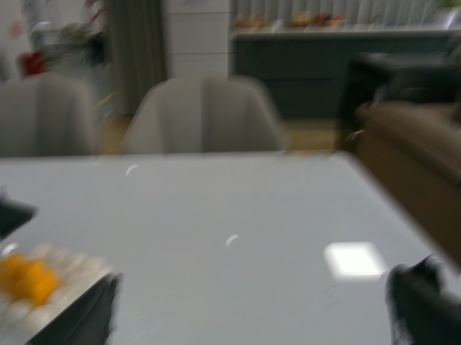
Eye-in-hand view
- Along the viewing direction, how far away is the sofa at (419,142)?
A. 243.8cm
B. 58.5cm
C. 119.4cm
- C
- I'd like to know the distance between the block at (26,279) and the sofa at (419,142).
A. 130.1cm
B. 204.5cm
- A
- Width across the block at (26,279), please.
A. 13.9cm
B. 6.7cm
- B
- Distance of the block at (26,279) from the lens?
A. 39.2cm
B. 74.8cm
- A
